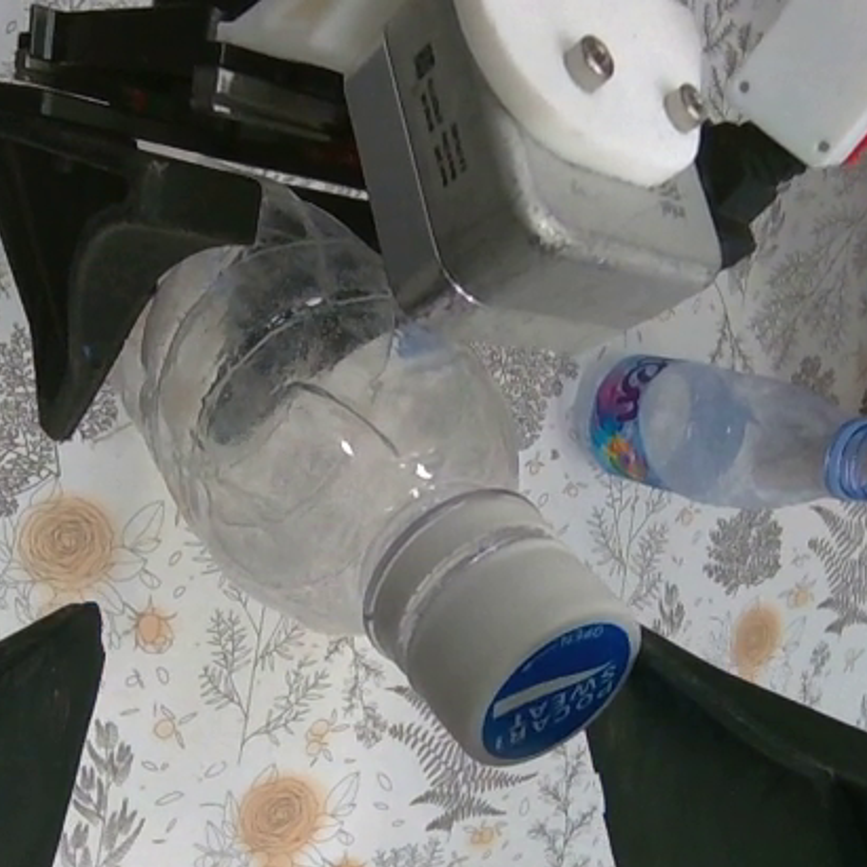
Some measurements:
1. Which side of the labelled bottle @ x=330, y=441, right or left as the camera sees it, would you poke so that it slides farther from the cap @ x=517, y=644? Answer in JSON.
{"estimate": "right"}
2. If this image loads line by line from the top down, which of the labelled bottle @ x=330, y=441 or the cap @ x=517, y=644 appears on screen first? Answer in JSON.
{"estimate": "the labelled bottle"}
